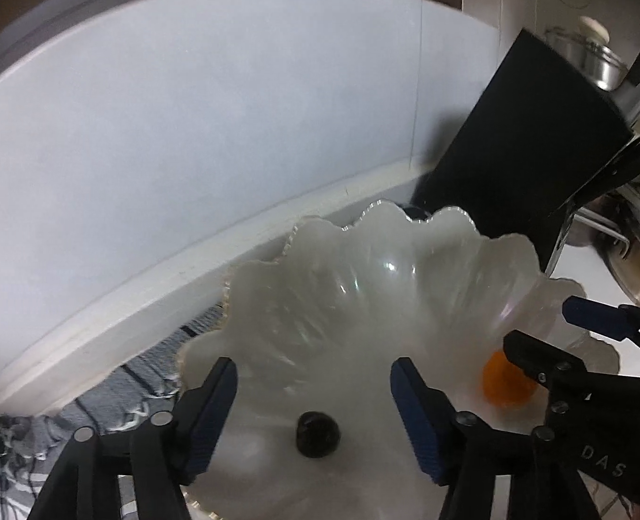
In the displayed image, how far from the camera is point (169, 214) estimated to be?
186 mm

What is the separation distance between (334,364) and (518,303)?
6.09 inches

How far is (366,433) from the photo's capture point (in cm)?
16.1

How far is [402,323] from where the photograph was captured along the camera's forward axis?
8.34 inches

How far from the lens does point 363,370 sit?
0.190m

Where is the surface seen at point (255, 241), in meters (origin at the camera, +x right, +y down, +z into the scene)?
(-0.053, -0.016, 0.235)

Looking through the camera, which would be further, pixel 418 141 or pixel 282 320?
pixel 418 141

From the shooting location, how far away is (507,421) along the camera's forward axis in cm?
15.0

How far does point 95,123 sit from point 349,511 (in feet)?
0.893

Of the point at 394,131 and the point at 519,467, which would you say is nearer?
the point at 519,467

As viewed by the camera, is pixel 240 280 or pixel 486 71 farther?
pixel 486 71

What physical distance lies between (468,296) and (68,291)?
0.316m

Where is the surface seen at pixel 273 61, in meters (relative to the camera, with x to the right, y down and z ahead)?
(-0.030, -0.136, 0.161)

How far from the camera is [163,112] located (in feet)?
0.465

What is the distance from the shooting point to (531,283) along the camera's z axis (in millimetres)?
185

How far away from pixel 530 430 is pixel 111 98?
34.3 centimetres

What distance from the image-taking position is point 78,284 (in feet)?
0.528

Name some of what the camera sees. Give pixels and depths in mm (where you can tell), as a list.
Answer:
- tall black box [520, 133]: 165 mm
- orange fruit [501, 385]: 151 mm
- white scalloped glass bowl [341, 293]
- white ledge [176, 269]: 208 mm
- small dark round fruit [318, 435]: 142 mm
- striped cloth [129, 392]: 179 mm
